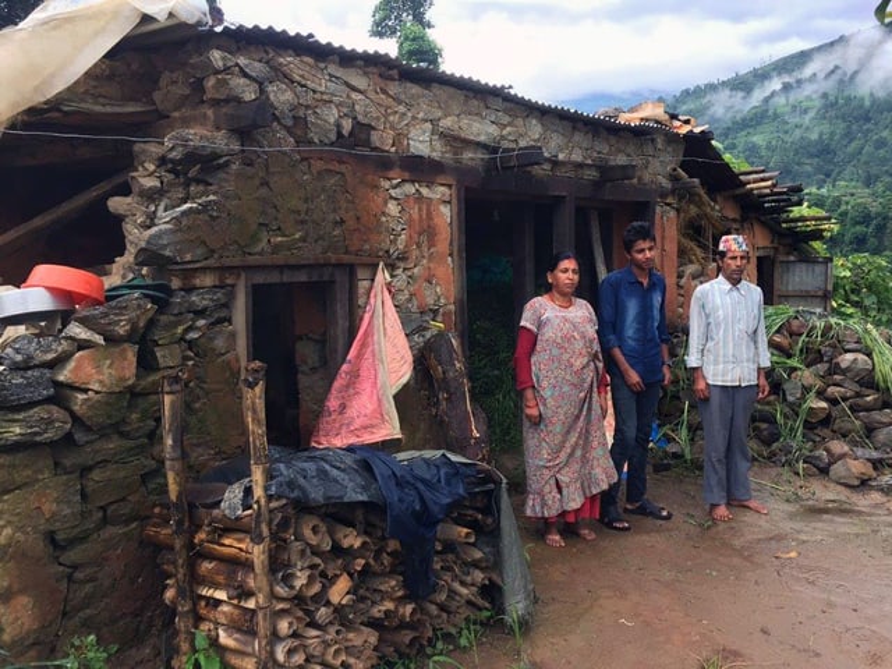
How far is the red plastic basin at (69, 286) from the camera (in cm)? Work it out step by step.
Endpoints: (30, 271), (105, 296)
Real size ≈ 34.3 cm
Apparent size = sqrt((105 - 30)^2 + (296 - 271)^2) = 79 px
Focal length ≈ 730 px
Distance from the camera = focal length * real size / apparent size = 730 * 34.3 / 79 = 316.9 cm
